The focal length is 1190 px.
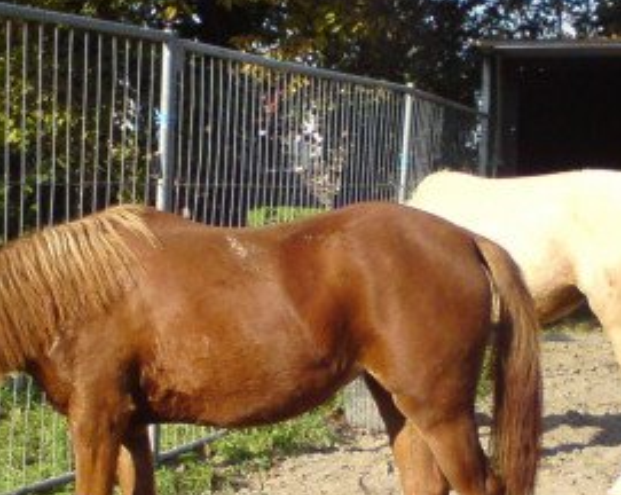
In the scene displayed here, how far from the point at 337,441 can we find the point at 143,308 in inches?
147

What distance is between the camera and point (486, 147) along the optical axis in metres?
13.1

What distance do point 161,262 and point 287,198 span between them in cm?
319

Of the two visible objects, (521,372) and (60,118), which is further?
(60,118)

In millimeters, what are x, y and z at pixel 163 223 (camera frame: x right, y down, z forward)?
(-497, -81, 4021)

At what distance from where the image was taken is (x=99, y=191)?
569 centimetres

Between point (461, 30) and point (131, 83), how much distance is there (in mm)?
11438

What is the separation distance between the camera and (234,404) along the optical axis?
3805 millimetres

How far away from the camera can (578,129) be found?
15.9 m

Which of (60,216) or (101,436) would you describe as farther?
(60,216)

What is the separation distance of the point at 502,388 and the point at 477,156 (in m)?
8.57

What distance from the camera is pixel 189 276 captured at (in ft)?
12.5

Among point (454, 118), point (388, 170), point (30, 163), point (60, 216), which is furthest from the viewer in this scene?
point (454, 118)

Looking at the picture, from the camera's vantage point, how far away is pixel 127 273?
380cm

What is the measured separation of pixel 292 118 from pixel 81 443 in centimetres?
372

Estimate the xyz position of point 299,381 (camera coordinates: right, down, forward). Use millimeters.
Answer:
(-37, 430, 3795)

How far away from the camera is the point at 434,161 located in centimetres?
984

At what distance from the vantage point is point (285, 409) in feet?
12.7

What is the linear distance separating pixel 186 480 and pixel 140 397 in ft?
7.50

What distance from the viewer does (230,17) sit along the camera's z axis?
12.5 metres

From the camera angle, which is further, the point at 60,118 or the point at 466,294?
the point at 60,118

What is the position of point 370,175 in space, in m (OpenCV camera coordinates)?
(0.39, -0.47, 8.01)

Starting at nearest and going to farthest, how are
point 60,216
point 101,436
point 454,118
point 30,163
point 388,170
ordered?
1. point 101,436
2. point 60,216
3. point 30,163
4. point 388,170
5. point 454,118
